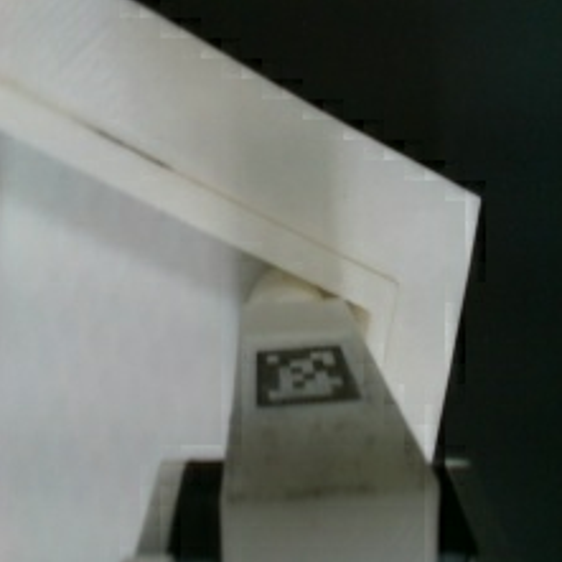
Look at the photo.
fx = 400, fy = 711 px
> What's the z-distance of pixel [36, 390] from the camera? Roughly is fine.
0.14 m
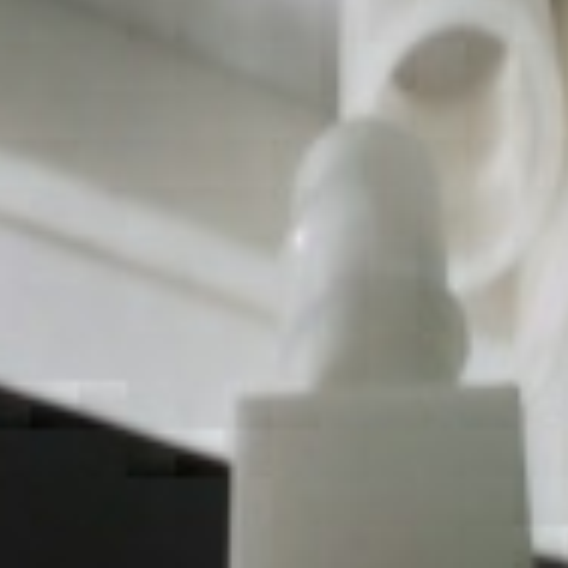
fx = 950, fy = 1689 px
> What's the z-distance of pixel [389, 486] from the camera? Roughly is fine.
0.08 m
